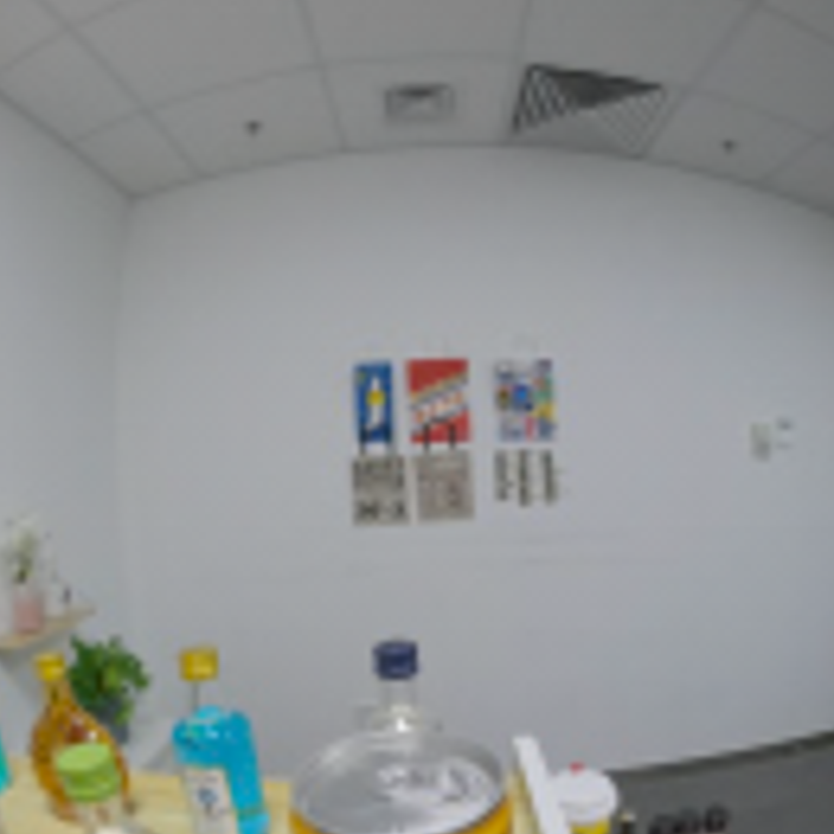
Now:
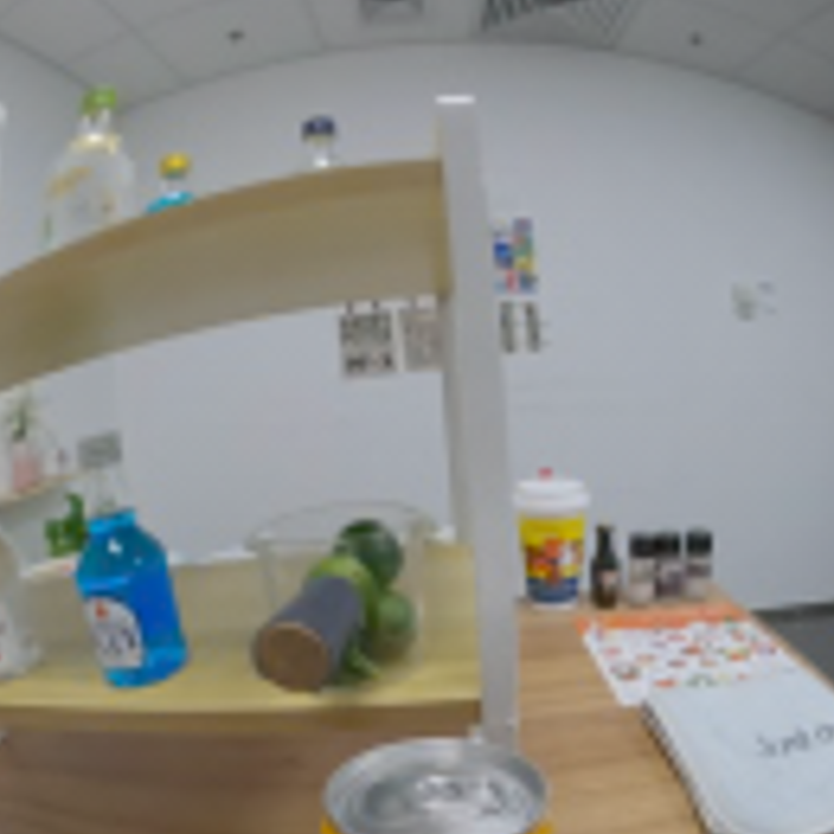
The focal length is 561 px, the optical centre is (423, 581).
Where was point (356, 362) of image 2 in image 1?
[367, 509]
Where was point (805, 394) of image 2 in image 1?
[816, 532]
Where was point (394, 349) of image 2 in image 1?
[407, 497]
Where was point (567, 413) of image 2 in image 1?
[579, 566]
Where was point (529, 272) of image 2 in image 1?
[548, 418]
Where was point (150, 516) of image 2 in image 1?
[153, 646]
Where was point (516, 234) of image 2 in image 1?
[536, 375]
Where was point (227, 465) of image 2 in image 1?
[233, 604]
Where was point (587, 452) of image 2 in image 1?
[597, 604]
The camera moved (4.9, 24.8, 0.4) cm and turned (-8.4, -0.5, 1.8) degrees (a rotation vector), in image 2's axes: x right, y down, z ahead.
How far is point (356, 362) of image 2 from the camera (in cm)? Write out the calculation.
Same point in image 1: (367, 509)
Lens distortion: too large to triangulate
Estimated depth: about 184.7 cm
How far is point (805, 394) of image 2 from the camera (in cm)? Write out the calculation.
Same point in image 1: (816, 532)
Lens distortion: too large to triangulate
Estimated depth: about 183.4 cm
